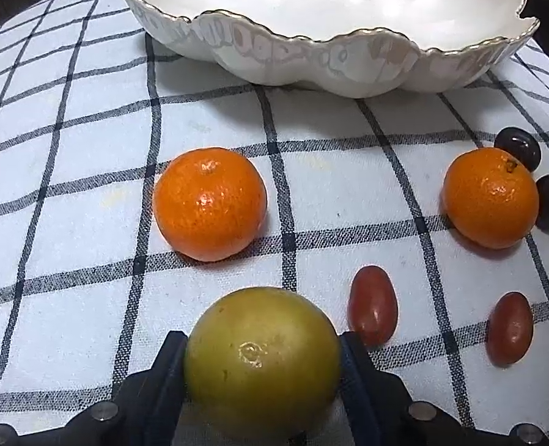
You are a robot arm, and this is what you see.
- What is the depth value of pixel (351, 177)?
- Pixel (351, 177) is at a depth of 17.5 centimetres.
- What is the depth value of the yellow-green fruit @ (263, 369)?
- The yellow-green fruit @ (263, 369) is at a depth of 8.8 centimetres.
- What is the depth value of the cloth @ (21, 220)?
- The cloth @ (21, 220) is at a depth of 15.9 centimetres.
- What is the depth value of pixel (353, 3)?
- Pixel (353, 3) is at a depth of 27.3 centimetres.
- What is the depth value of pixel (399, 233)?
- Pixel (399, 233) is at a depth of 15.8 centimetres.
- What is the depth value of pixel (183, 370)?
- Pixel (183, 370) is at a depth of 9.9 centimetres.
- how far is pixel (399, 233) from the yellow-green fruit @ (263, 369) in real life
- The vector from the yellow-green fruit @ (263, 369) to pixel (399, 233) has a length of 9.6 centimetres.
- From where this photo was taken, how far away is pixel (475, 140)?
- The depth of pixel (475, 140) is 19.2 centimetres.
